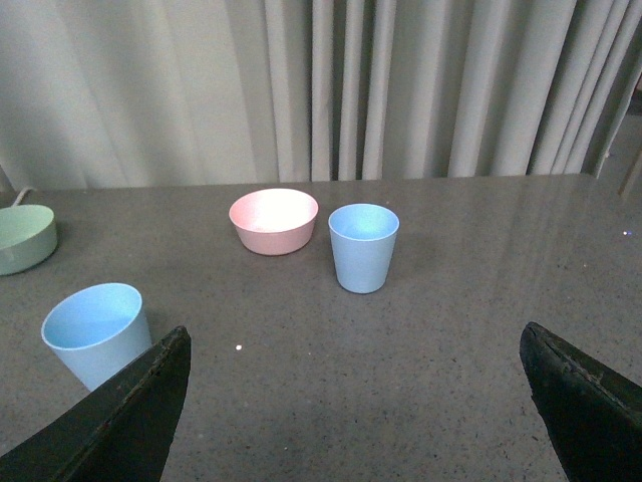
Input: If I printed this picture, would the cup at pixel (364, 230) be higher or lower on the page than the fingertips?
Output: higher
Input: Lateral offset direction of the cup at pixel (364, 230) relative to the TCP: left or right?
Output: right
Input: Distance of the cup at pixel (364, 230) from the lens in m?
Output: 0.468 m
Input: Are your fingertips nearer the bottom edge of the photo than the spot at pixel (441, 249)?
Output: yes
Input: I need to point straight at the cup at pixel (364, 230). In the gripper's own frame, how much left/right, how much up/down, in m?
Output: 0.041 m to the right and 0.149 m down
